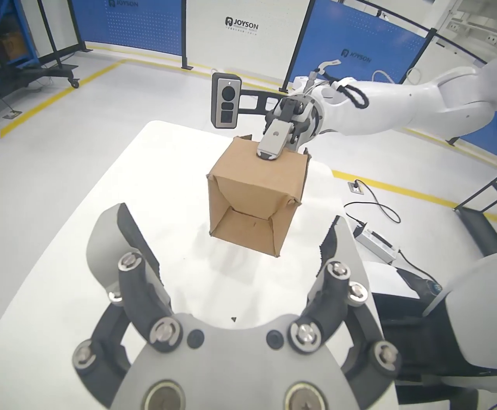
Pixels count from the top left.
**Question:** Is the yellow floor lines closer to the right or left edge of the photo?
**Answer:** left

**Question:** Does moving the yellow floor lines to the image centre require increasing its x-coordinate?
**Answer:** yes

